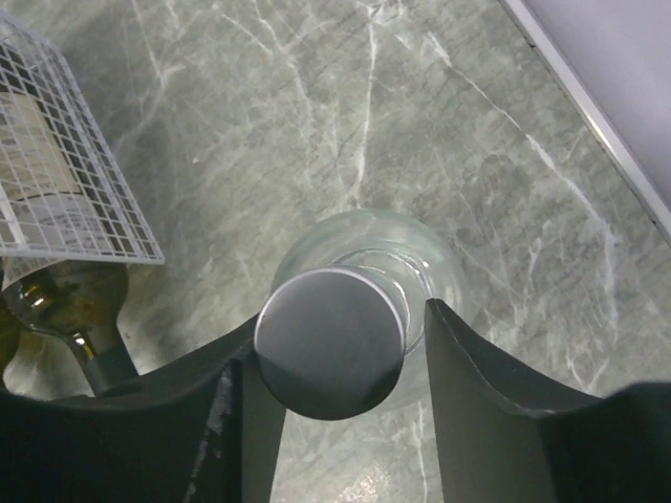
Question: Point (x=202, y=232) and point (x=648, y=66): distance, in centimetres? A rough figure will do.
Answer: It comes to 34 cm.

Question: Can you tell how far point (x=294, y=202) is from the camera, in centimetres? A rough figure will do.
Answer: 35 cm from the camera.

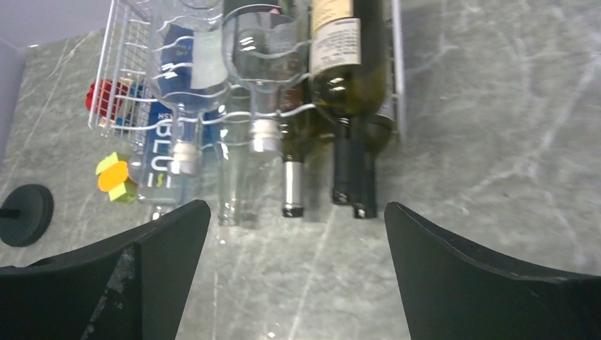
Question: Point (x=416, y=130) and point (x=112, y=262): distance, in centimetres? A rough figure will do.
Answer: It comes to 40 cm.

Question: Can you tell how far point (x=132, y=272) is from the camera, in centimetres? A rough figure will do.
Answer: 9 cm from the camera.

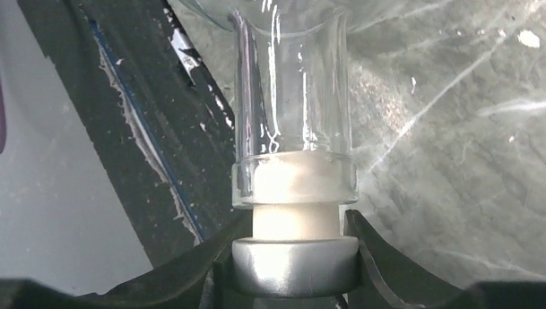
Question: Point (x=354, y=276) and point (x=95, y=158): distance, in centimetres? A rough figure will do.
Answer: It comes to 26 cm.

Question: Can you tell how far point (x=118, y=243) is from the camera, in centimetres? A rough figure will do.
Answer: 30 cm from the camera.

